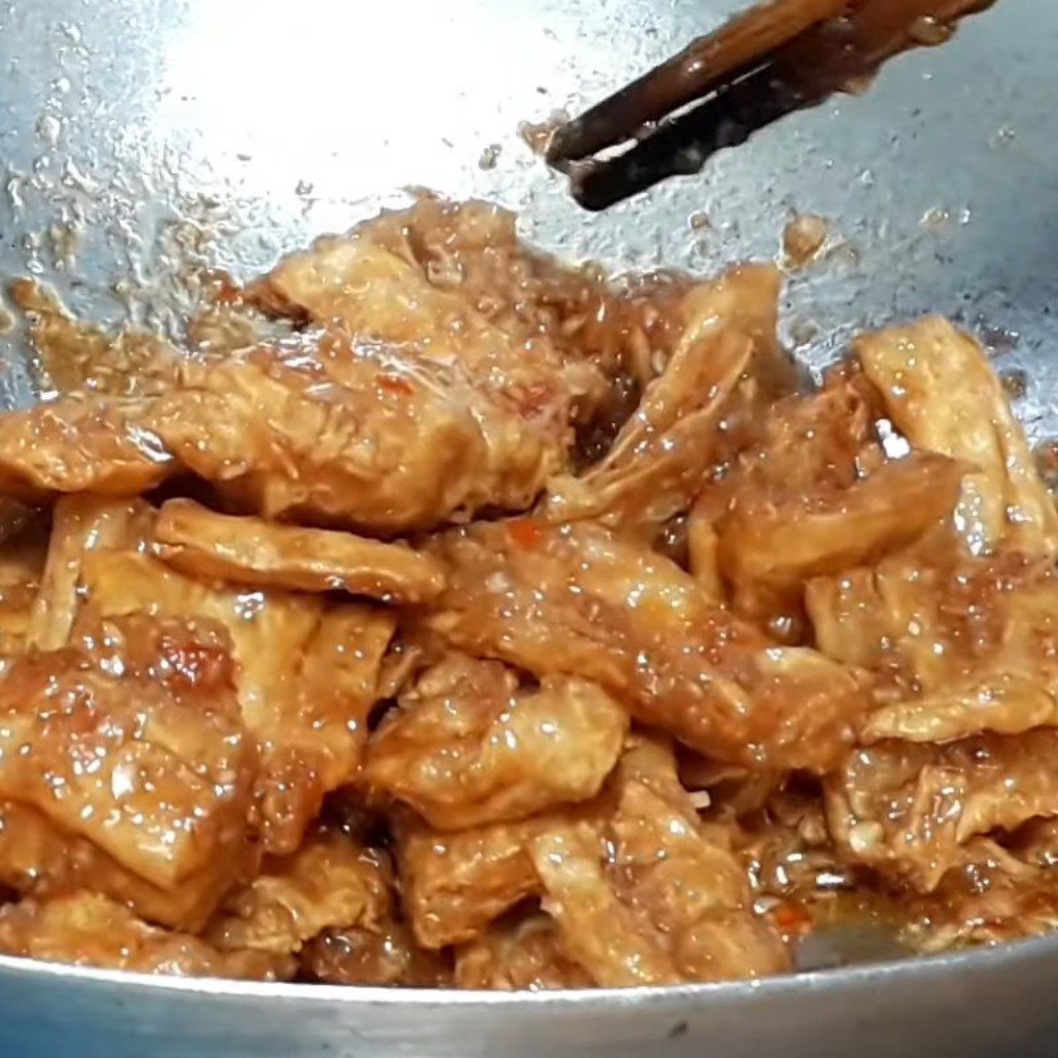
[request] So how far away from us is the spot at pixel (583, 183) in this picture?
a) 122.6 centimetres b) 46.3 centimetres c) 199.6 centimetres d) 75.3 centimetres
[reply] b)
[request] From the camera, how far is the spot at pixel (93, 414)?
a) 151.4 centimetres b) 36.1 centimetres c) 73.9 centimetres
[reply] b)
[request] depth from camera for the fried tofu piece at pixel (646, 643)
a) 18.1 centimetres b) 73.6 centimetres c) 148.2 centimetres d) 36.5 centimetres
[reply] d)
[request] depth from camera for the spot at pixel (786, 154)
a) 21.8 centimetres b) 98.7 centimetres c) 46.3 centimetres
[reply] c)
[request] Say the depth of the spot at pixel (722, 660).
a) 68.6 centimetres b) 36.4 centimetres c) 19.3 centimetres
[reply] b)
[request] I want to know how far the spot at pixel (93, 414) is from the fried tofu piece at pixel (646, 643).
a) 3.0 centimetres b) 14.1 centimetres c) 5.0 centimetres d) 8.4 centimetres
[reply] d)
